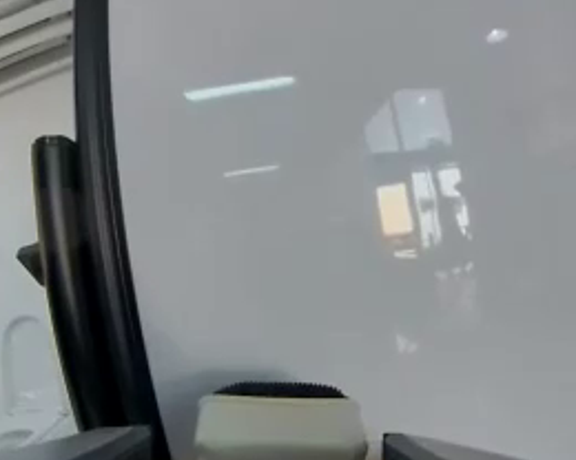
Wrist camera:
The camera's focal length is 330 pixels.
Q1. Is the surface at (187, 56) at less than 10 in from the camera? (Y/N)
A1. Y.

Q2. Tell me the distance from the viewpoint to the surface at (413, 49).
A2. Roughly 6.2 in.

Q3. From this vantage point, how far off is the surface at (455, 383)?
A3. Roughly 5.9 in.

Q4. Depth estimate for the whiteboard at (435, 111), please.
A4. Roughly 6.2 in.

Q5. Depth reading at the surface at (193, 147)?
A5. Roughly 5.7 in.

